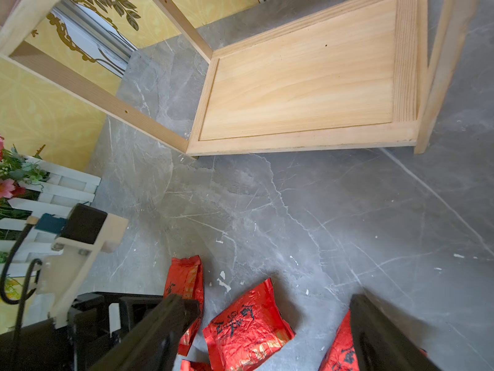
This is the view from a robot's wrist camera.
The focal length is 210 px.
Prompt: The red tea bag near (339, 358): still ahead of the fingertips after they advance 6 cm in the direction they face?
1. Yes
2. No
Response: 2

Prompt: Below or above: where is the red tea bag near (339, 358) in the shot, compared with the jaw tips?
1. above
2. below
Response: 2

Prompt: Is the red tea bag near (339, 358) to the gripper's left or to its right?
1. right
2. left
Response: 1

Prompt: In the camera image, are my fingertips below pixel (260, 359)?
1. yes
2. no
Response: 2

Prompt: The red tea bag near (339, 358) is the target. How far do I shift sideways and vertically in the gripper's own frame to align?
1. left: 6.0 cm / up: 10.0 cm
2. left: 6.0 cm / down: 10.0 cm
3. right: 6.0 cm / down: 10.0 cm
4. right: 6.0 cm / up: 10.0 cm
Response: 3

